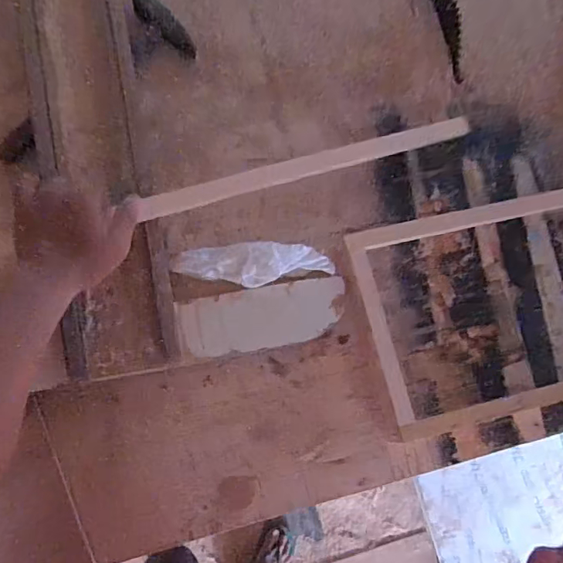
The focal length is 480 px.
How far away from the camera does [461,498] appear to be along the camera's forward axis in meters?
1.280

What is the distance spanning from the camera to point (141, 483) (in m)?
0.499

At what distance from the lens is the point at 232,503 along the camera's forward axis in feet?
1.656

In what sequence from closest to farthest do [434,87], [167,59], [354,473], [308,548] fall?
1. [354,473]
2. [167,59]
3. [434,87]
4. [308,548]

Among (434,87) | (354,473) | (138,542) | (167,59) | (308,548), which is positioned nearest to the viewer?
(138,542)

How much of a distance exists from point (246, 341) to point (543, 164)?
18.12 inches

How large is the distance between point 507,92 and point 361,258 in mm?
334

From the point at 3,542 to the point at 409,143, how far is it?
2.194ft

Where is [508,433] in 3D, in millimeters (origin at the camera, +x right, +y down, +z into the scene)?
(269, 185, 578)

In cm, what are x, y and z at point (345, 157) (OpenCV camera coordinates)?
(7.5, -14.4, 63.0)

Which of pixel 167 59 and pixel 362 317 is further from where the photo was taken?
pixel 167 59

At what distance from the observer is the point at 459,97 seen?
707 mm

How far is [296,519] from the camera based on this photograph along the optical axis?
1183 mm

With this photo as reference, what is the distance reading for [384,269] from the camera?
0.598 meters

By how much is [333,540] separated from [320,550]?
0.136 feet

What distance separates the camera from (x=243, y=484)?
0.514 m

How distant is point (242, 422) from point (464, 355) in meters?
0.278

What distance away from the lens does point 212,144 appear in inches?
25.36

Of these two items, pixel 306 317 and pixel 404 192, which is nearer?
pixel 306 317

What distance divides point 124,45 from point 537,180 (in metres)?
0.549

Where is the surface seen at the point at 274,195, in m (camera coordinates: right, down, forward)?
(-0.011, -0.100, 0.617)

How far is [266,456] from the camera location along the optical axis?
52.8 cm

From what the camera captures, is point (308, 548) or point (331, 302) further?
point (308, 548)
